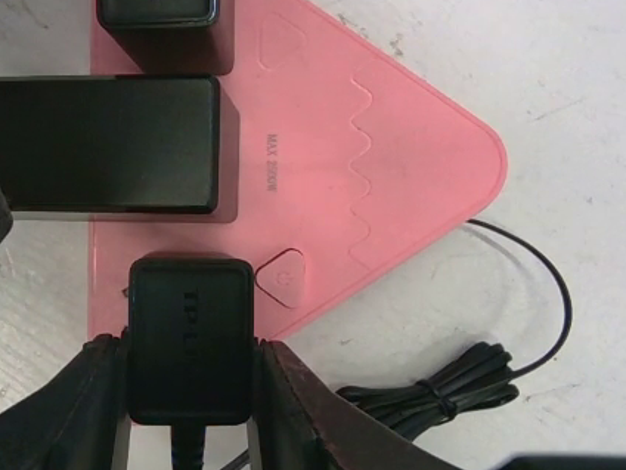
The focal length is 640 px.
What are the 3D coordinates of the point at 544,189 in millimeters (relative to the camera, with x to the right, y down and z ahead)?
(80, -15, 244)

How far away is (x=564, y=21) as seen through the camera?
0.807 feet

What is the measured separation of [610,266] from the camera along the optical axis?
0.821ft

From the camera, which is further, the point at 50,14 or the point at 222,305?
the point at 50,14

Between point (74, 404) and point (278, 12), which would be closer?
point (74, 404)

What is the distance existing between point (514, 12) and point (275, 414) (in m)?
0.187

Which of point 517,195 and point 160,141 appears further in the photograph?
point 517,195

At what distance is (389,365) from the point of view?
0.229 meters

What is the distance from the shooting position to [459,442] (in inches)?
9.26

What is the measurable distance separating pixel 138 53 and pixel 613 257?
18.8cm

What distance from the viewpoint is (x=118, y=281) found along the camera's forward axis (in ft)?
0.628

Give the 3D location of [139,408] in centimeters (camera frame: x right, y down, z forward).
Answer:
(-3.5, 3.5, 12.5)

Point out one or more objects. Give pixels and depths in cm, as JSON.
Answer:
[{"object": "plain black block", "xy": [98, 148], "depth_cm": 13.1}, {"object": "plug", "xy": [186, 311], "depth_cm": 12.8}, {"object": "socket", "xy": [378, 155], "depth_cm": 18.8}]

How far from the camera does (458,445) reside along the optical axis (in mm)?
235

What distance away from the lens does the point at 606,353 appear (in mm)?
250

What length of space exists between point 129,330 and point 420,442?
0.140 m

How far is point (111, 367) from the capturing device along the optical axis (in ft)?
0.392

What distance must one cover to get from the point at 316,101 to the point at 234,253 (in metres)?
0.048
